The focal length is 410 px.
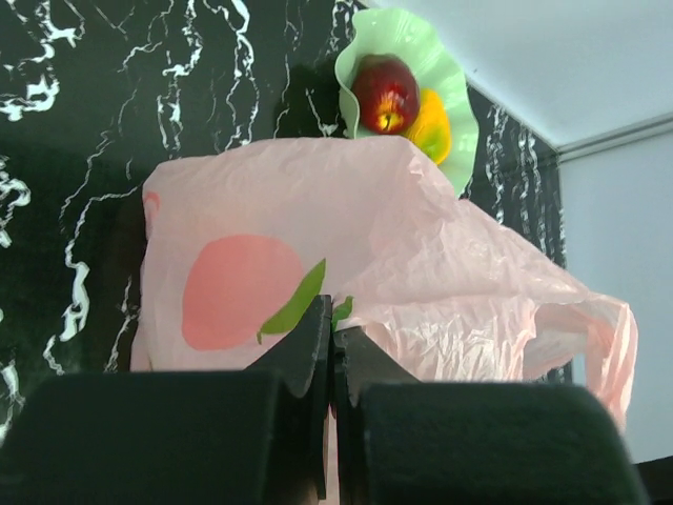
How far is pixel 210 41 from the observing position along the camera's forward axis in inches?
14.49

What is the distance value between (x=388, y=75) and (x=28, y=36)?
301 millimetres

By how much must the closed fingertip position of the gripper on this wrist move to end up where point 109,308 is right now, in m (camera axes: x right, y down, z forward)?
(-0.161, 0.018, 0.141)

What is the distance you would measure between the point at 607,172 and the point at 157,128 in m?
0.862

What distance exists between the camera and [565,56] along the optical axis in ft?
2.044

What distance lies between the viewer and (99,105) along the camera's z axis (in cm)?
30.2

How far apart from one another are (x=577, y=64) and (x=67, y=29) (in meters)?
0.682

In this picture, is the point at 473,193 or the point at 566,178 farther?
the point at 566,178

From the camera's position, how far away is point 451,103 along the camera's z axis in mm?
523

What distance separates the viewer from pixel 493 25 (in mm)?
570

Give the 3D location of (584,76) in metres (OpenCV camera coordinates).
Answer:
(0.404, -0.296, 0.665)

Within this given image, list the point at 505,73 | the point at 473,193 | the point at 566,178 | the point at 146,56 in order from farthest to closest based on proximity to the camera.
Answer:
the point at 566,178, the point at 505,73, the point at 473,193, the point at 146,56

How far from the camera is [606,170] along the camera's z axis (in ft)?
2.732

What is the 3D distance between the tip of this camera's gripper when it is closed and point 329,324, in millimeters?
33

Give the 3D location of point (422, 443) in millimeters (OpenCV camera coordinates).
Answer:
(7, 14, 31)

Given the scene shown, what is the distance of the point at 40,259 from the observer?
0.268 meters

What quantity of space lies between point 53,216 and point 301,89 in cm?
26.3

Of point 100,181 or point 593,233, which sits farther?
point 593,233

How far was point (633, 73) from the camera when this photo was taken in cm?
65.4

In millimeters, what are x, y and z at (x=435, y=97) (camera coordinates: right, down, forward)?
(119, -193, 495)

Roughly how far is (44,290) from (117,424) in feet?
0.963

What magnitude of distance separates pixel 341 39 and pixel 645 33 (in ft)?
1.446

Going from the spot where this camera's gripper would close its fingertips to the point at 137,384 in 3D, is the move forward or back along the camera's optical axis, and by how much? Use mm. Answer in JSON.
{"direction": "back", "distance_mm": 115}

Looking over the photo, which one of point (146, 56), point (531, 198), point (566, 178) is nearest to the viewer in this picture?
point (146, 56)

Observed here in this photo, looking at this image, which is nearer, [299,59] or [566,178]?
[299,59]

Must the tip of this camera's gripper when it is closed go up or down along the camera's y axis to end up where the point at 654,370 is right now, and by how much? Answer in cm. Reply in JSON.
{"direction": "down", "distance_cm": 18.3}

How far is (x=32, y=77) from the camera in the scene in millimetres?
278
